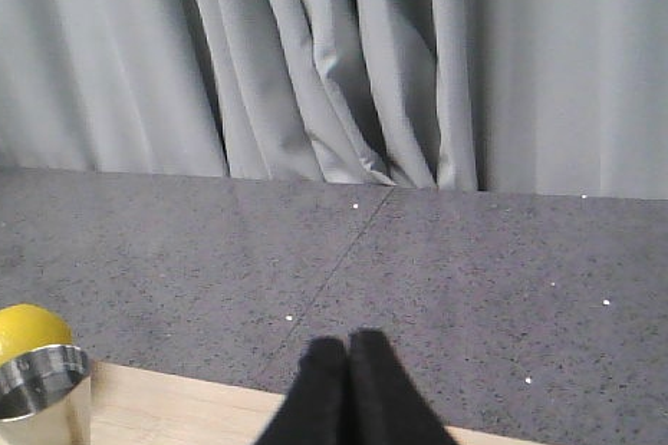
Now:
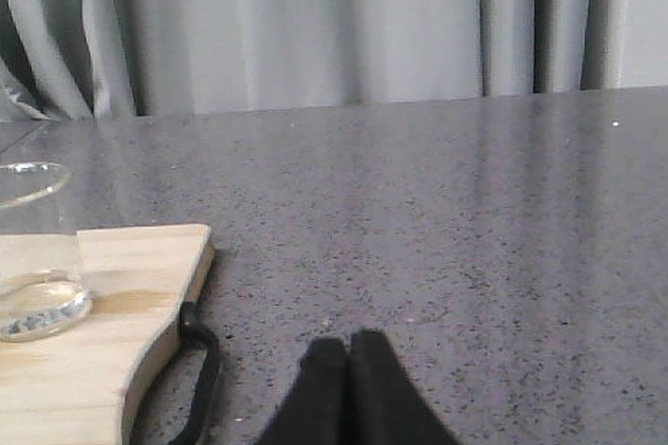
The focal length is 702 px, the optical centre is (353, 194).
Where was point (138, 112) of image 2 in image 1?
[479, 185]
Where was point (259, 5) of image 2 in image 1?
[626, 91]
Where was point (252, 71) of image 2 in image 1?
[607, 156]
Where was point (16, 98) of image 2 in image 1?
[369, 166]
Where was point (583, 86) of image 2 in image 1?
out of view
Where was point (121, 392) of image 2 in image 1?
out of view
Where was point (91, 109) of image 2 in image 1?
[435, 179]
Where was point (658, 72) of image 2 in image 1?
out of view
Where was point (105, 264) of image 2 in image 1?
out of view
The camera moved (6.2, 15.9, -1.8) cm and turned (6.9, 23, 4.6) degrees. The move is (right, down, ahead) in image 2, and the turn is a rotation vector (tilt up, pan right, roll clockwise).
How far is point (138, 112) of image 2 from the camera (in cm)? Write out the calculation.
Match in image 1: (479, 185)
Lens distortion: small
Without the rotation = (479, 185) rotated by (-6.9, -23, -4.6) degrees = (195, 273)
Parallax in y = 273 − 112 = 161 px
Pixels from centre = 273 − 194 = 79 px
Depth = (focal length × move down − pixels from centre × move ahead) ÷ parallax = (702 × 15.9 − 79 × (-1.8)) ÷ 161 = (11161.8 − (-142.2)) ÷ 161 = 11304 ÷ 161 = 70.2 cm
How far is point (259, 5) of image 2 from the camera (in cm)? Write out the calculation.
Match in image 1: (626, 91)
Lens distortion: small
Without the rotation = (626, 91) rotated by (-6.9, -23, -4.6) degrees = (325, 172)
Parallax in y = 172 − 5 = 167 px
Pixels from centre = 172 − 194 = -22 px
Depth = (focal length × move down − pixels from centre × move ahead) ÷ parallax = (702 × 15.9 − (-22) × (-1.8)) ÷ 167 = (11161.8 − 39.6) ÷ 167 = 11122.2 ÷ 167 = 66.6 cm
